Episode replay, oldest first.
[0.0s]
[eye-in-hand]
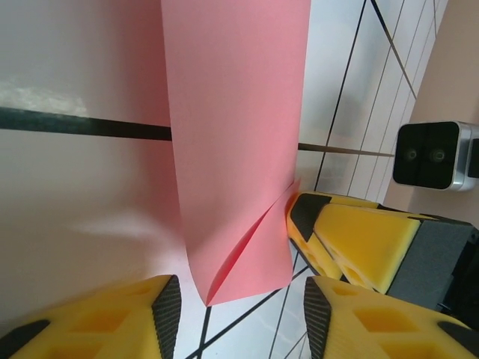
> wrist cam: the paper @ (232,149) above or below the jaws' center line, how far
up by 3.3cm
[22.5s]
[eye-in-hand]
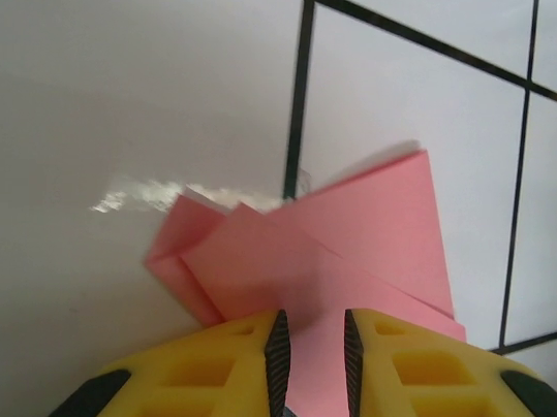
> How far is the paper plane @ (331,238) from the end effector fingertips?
around 2.1cm
